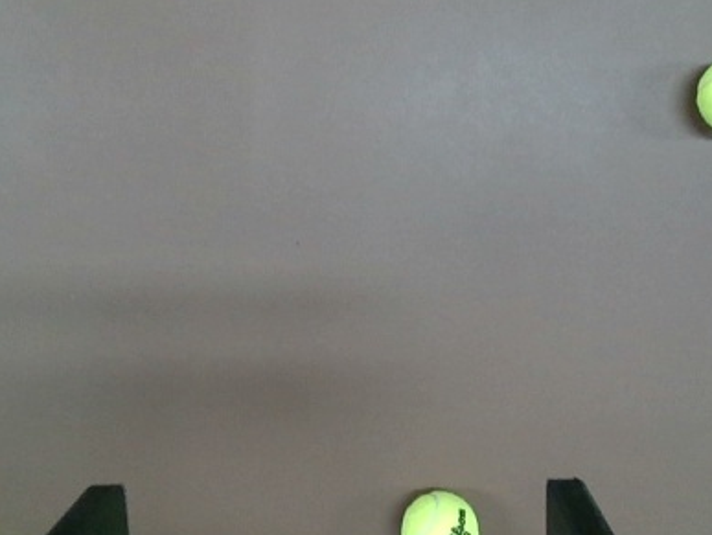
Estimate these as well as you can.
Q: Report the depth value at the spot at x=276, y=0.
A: 60.7cm.
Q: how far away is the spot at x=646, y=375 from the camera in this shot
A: 64.5cm.
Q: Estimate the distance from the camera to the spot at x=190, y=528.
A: 68.2cm.
